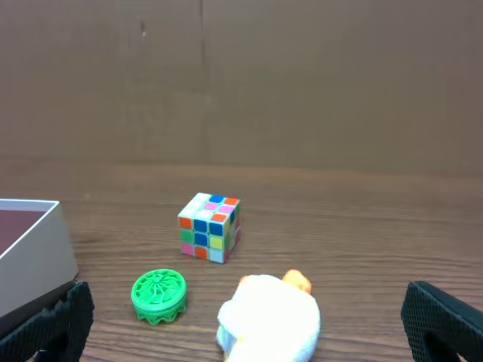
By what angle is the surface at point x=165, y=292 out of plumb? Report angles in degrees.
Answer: 86°
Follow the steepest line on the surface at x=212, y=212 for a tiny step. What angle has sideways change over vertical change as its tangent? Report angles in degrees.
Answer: 88°
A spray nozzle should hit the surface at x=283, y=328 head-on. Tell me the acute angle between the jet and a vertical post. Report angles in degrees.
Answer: 21°
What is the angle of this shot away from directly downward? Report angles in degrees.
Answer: 63°
